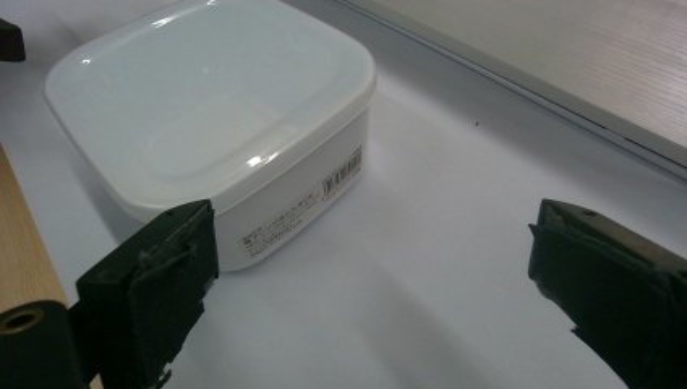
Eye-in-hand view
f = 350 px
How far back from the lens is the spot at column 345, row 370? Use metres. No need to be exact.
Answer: 0.14 m
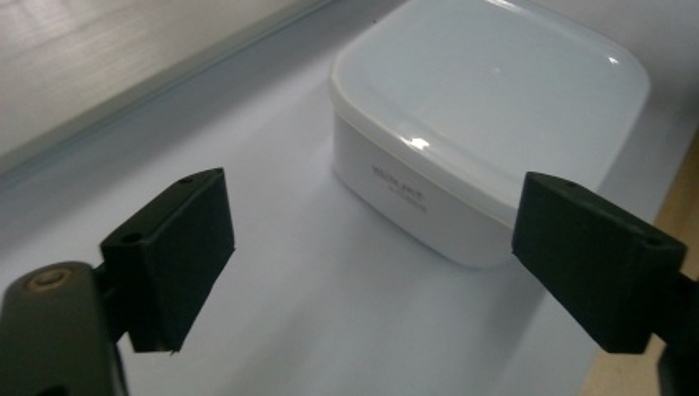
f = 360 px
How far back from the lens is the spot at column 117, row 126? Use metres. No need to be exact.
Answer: 0.20 m
